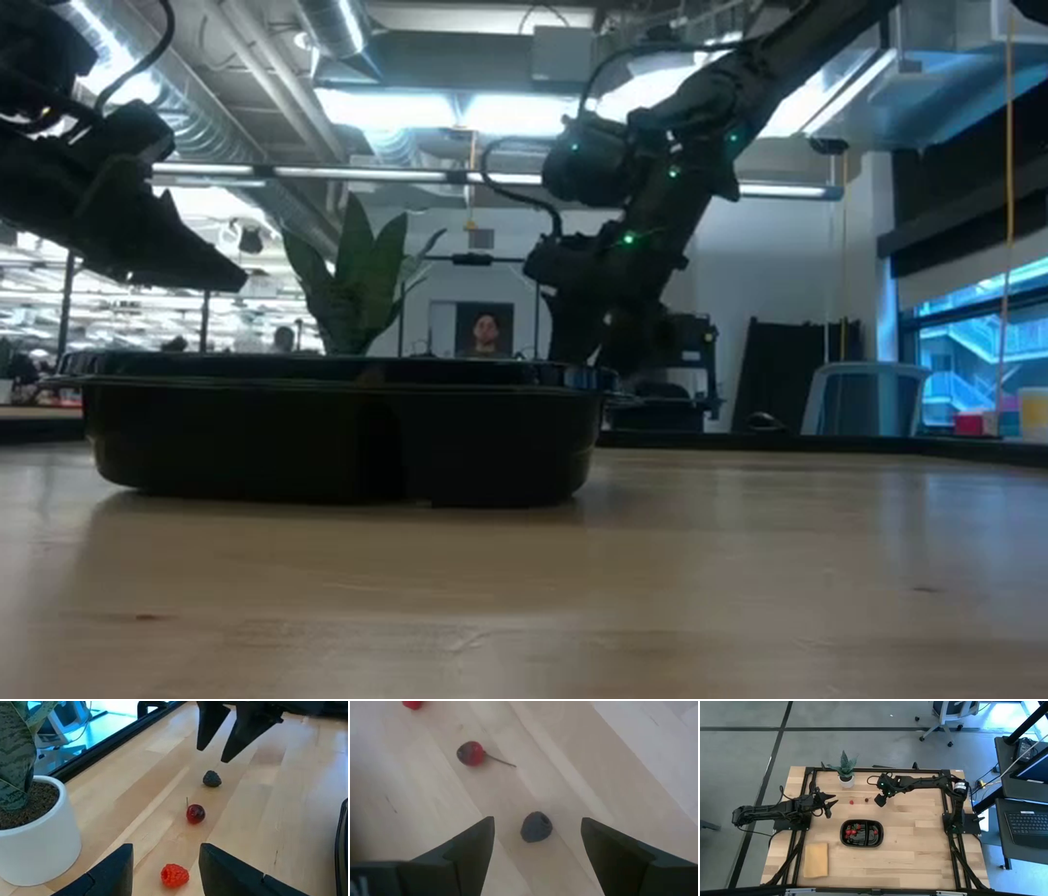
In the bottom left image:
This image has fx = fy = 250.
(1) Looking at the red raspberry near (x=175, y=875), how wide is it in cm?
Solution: 3 centimeters wide.
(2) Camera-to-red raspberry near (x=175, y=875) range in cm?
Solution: Estimated at 23 centimeters.
